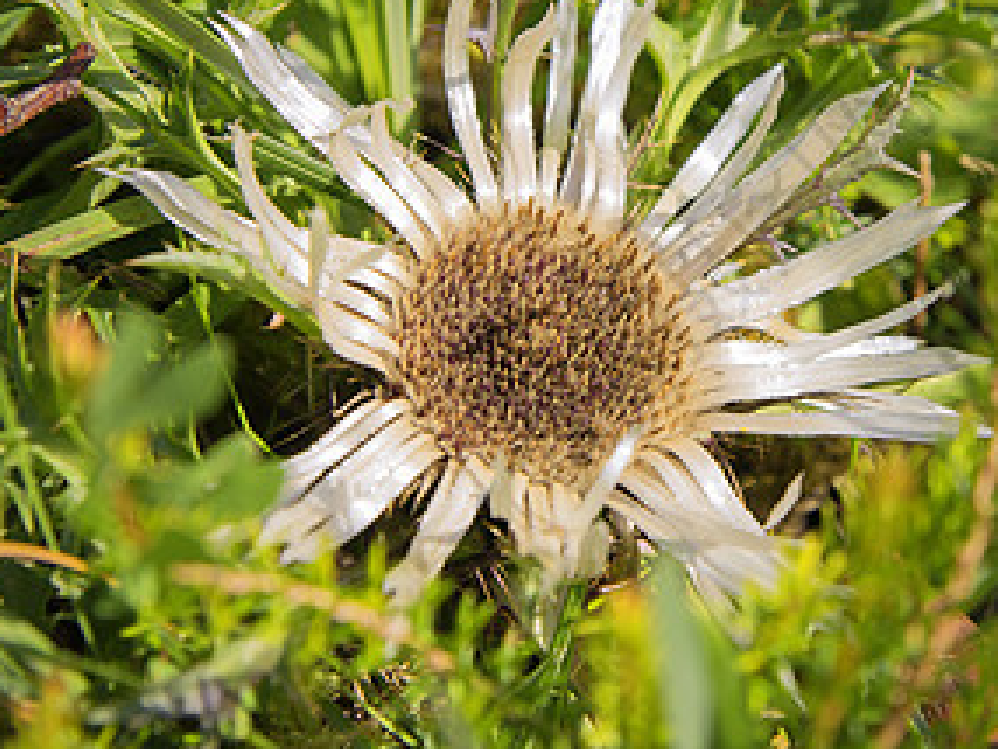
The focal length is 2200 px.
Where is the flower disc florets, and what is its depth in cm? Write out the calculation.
Position in the image: (541, 344)
Endpoints: (397, 316), (688, 369)
Size in pixels = √((688 - 397)² + (369 - 316)²) = 296 px
Physical size ≈ 2.8 cm
Distance = focal length × physical size / size in pixels = 2200 × 2.8 / 296 = 20.8 cm
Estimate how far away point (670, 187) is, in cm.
21.8
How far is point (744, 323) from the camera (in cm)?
21.4
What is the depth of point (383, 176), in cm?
21.1
